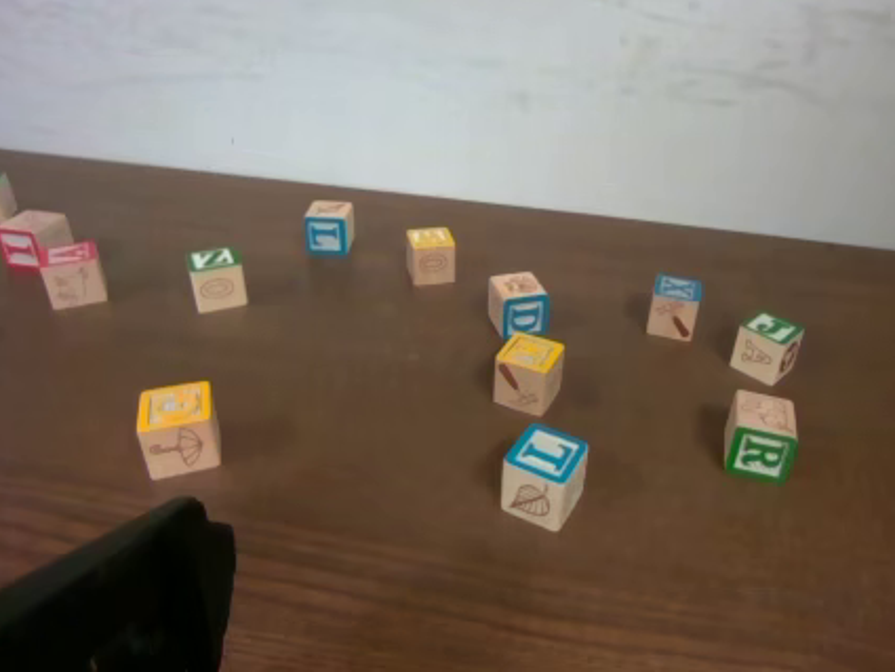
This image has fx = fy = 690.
**Question:** how far do I still have to push forward to be even with the green-bordered cube at 771,336
**Answer:** 30.0 cm

**Question:** Which way is the green-bordered cube at 771,336, left or right of the gripper jaws?
**Answer:** right

